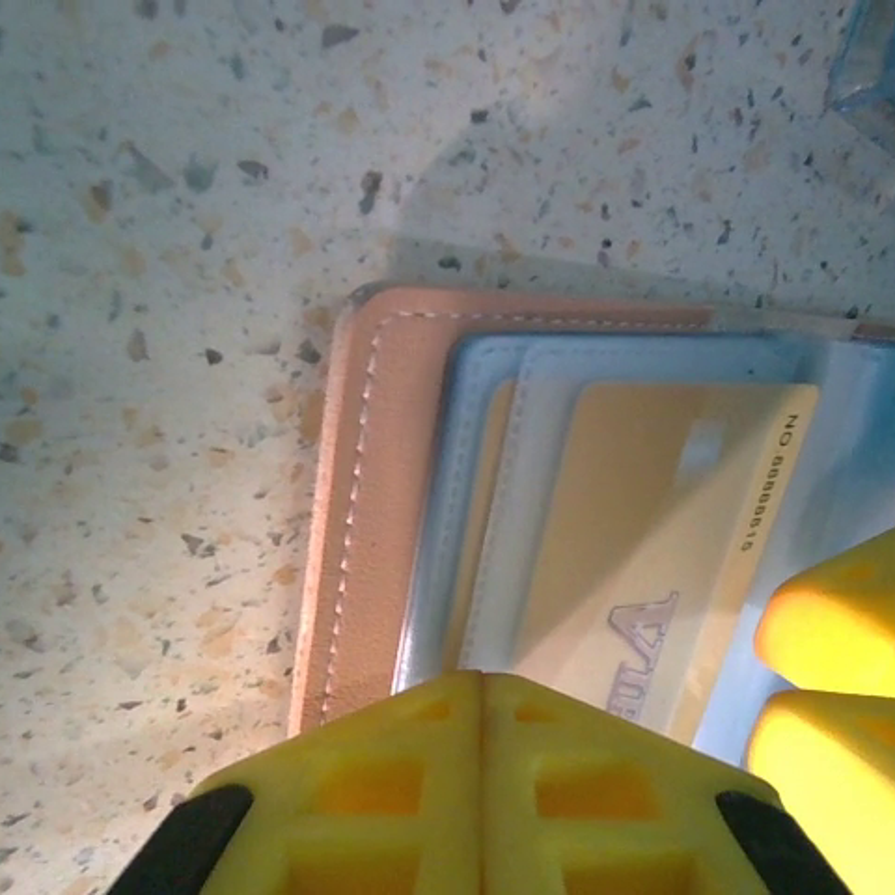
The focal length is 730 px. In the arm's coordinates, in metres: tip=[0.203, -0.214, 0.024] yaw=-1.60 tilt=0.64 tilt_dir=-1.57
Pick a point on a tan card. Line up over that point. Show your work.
Tan card: at (677, 470)
Spot straight below the gripper: (440, 670)
Error right in the image ≈ 0.042 m
Error up in the image ≈ 0.018 m
Image right, in the arm's axes = (cos(yaw), sin(yaw)) = (cos(-1.60), sin(-1.60)) = (-0.029, -1.000)
Image up, in the arm's axes = (-sin(yaw), cos(yaw)) = (1.000, -0.029)
Move = error right * image right + error up * image up = 0.042 * (-0.029, -1.000) + 0.018 * (1.000, -0.029) = (0.017, -0.043) m
Goal = tip + move = (0.203, -0.214) + (0.017, -0.043) = (0.220, -0.257) m
Length of the move = sqrt(0.017^2 + (-0.043)^2) = 0.046 m
Lined up before moving (within 0.02 m)? 0.046 >= 0.02, so no
